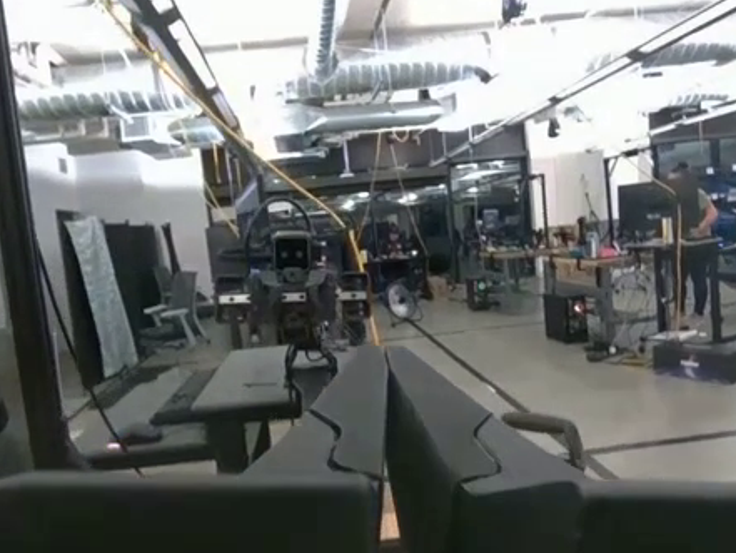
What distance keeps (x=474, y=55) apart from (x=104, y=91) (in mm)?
3334

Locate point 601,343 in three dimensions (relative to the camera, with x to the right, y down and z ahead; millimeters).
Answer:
(2183, 626, 5186)

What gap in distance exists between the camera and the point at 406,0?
4569mm

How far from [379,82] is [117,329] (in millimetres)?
3408

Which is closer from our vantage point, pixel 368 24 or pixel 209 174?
pixel 368 24

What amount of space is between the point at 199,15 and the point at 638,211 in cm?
411.3

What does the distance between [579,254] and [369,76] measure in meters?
2.69

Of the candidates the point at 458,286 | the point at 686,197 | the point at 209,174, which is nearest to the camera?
the point at 686,197

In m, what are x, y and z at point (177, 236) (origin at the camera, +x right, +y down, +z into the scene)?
(-2.089, -0.439, 5.837)

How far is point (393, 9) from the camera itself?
4.65m

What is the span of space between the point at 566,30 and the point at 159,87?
3.73 metres

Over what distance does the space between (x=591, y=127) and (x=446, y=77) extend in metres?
1.89

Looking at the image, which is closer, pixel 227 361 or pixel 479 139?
pixel 227 361

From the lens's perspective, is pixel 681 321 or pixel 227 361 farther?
pixel 681 321

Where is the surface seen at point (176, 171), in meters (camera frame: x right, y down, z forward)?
(-2.100, -1.149, 5.810)

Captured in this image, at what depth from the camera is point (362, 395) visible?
82mm

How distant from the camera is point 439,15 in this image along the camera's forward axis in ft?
15.79

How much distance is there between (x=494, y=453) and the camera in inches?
2.57

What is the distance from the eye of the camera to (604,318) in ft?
16.98

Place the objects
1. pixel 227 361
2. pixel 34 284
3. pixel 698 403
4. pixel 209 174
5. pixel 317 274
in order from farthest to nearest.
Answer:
pixel 209 174, pixel 698 403, pixel 227 361, pixel 34 284, pixel 317 274

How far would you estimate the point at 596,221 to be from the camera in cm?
585.7

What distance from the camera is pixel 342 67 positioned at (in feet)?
16.32

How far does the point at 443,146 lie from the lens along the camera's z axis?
650.6 cm
